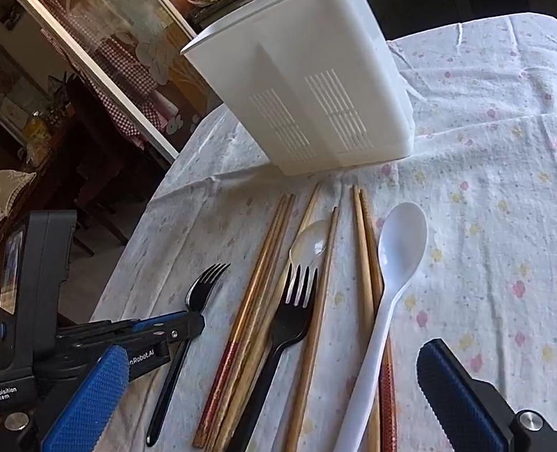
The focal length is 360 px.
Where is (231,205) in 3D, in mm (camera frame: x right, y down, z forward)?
(-49, -22, 371)

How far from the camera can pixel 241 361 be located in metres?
0.233

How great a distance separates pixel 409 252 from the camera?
21.8 centimetres

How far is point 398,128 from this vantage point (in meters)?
0.256

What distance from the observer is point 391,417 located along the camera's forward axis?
158 millimetres

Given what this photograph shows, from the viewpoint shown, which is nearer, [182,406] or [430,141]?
[182,406]

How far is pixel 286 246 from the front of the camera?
0.289 metres

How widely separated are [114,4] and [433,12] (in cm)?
152.0

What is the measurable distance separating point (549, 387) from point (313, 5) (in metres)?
0.251

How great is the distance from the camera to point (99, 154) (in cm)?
203.2

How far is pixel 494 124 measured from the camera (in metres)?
0.241

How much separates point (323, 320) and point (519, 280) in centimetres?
12.7

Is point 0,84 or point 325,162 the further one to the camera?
point 0,84

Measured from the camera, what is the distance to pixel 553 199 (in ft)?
0.594

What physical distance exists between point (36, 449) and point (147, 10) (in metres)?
1.786

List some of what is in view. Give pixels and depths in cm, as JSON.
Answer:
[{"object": "fork", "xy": [207, 281], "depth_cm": 30.6}]

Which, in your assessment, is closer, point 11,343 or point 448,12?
point 11,343

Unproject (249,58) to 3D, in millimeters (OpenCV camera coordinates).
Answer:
(-20, -124, 242)
